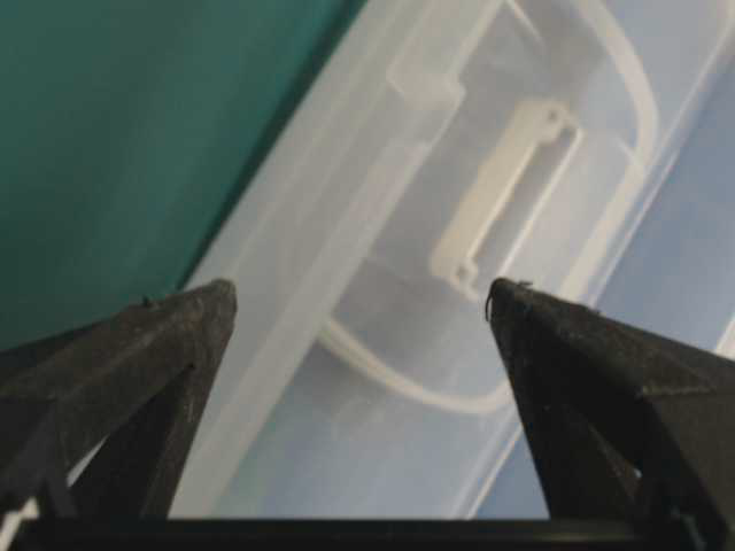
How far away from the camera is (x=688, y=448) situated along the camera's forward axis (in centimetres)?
8.7

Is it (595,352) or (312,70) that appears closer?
(595,352)

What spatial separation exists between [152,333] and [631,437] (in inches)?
3.00

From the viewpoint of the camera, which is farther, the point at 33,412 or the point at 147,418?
the point at 147,418

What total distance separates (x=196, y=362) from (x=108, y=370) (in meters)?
0.04

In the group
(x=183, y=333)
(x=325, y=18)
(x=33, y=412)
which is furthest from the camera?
(x=325, y=18)

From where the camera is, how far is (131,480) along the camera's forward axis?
0.416ft

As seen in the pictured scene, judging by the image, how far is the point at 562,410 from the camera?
0.14 m

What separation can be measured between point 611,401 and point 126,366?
0.07 metres

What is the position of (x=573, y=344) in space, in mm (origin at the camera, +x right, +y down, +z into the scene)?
(35, 12, 115)

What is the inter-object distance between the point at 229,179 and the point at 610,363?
12.7 centimetres

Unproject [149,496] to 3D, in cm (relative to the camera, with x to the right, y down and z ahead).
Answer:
(-3.5, 3.9, 12.4)

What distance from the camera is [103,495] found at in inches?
4.92

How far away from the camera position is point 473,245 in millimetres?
274

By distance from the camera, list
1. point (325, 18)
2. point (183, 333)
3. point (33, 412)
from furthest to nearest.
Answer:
point (325, 18), point (183, 333), point (33, 412)

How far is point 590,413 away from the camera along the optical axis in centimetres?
10.9

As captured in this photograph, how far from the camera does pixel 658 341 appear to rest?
116 millimetres

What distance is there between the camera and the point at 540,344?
0.13m

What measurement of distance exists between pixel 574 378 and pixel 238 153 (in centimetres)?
12.1

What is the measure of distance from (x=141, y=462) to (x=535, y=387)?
74 mm

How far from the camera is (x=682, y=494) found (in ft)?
0.29

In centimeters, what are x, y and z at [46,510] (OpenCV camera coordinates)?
(-3.8, 3.0, 9.0)
